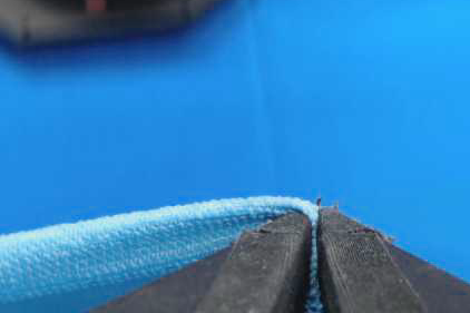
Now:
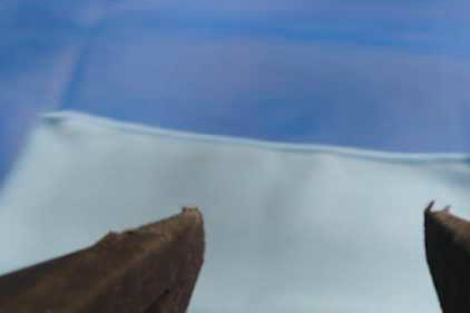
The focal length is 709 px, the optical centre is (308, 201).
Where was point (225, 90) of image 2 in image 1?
out of view
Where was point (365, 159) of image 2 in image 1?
out of view
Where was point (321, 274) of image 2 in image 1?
out of view
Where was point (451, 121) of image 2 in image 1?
out of view
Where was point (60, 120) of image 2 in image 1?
out of view
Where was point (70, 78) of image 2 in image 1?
out of view
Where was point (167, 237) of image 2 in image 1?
on the gripper
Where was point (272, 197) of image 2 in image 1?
out of view
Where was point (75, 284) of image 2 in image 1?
on the gripper
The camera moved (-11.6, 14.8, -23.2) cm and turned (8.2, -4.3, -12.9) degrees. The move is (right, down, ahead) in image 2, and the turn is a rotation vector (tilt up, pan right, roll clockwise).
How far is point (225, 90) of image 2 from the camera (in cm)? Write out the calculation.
Match in image 1: out of view, so can't triangulate
Estimated depth ≈ 50.7 cm
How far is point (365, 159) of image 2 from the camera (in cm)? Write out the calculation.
Match in image 1: out of view, so can't triangulate
Estimated depth ≈ 44.7 cm
